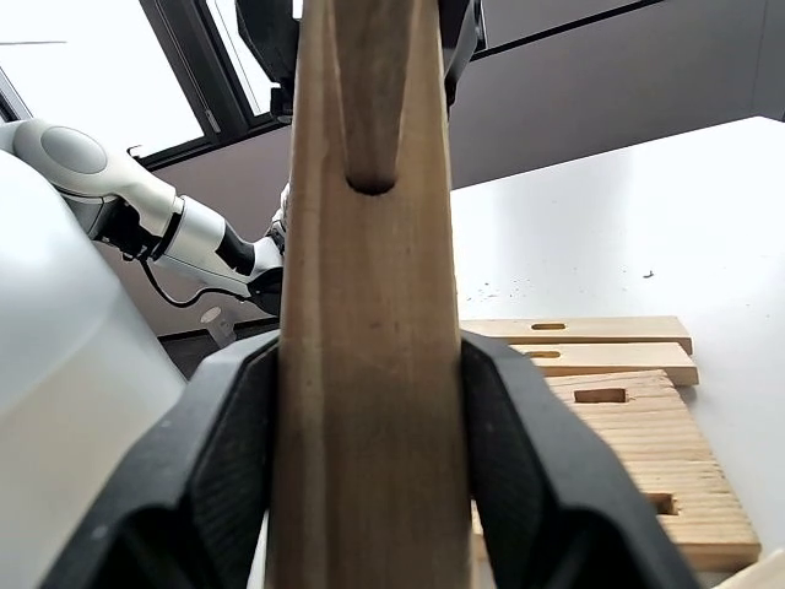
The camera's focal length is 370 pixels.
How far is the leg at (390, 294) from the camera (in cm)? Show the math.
True span ≈ 4.1 cm
Opposite edges: (284, 293), (457, 295)
Apparent span = √((457 − 284)² + (295 − 293)²) = 173 px
Depth = focal length × true span ÷ apparent span = 370 × 4.1 ÷ 173 = 8.8 cm
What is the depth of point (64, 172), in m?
0.27
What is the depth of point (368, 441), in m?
0.08
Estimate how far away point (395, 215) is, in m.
0.09
